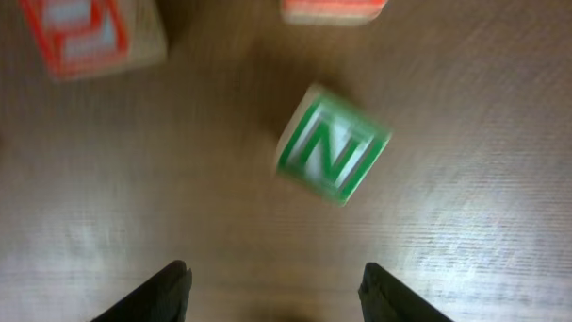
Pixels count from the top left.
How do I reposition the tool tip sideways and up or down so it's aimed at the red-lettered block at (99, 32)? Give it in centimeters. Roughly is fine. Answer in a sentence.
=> To point right at the red-lettered block at (99, 32), I need to shift 6 cm left and 7 cm up.
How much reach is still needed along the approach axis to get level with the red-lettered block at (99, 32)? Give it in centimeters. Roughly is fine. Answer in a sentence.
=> Moving straight along its axis, the tool tip reaches the level of the red-lettered block at (99, 32) after 3 cm.
